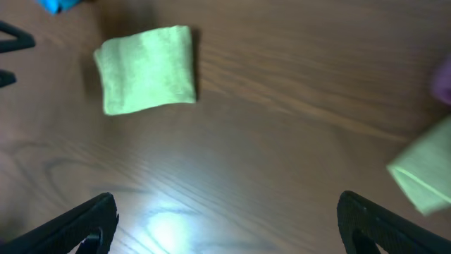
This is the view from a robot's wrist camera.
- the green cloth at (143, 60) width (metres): 0.151
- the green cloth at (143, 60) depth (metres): 0.355
